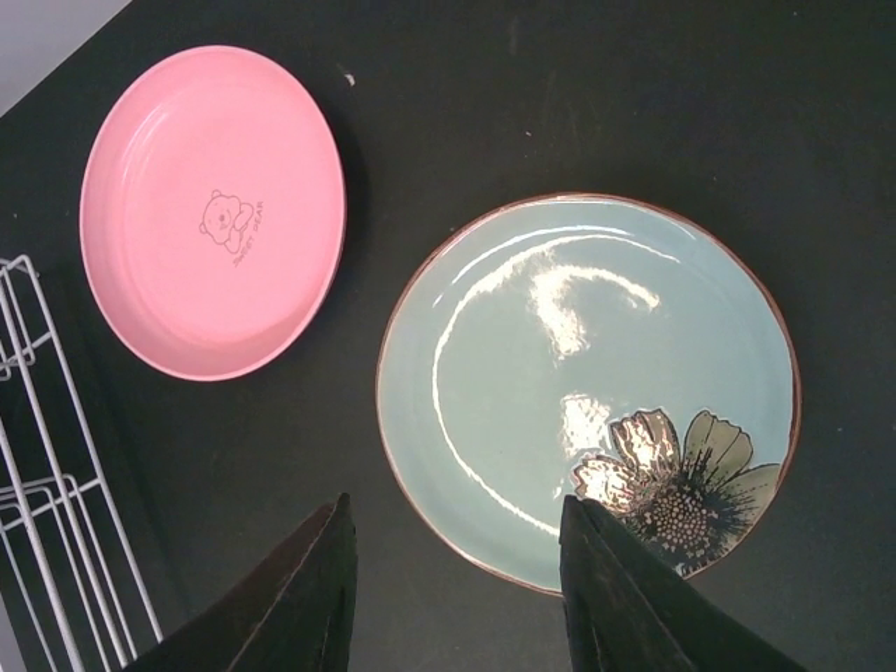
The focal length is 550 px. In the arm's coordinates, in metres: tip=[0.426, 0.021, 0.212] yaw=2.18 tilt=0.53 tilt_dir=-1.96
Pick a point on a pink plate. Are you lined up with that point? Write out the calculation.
Pink plate: pixel (213, 195)
Where the gripper would land: (570, 398)
Error right in the picture ~ -0.225 m
Error up in the picture ~ 0.123 m
Picture right, in the arm's axes = (cos(yaw), sin(yaw)) = (cos(2.18), sin(2.18)) = (-0.572, 0.820)
Picture up, in the arm's axes = (-sin(yaw), cos(yaw)) = (-0.820, -0.572)
Move = error right * picture right + error up * picture up = -0.225 * (-0.572, 0.820) + 0.123 * (-0.820, -0.572) = (0.028, -0.255) m
Goal = tip + move = (0.426, 0.021) + (0.028, -0.255) = (0.454, -0.234) m
Distance to move = sqrt(0.028**2 + (-0.255)**2) = 0.257 m
Lined up (within 0.02 m)? 0.257 >= 0.02, so no
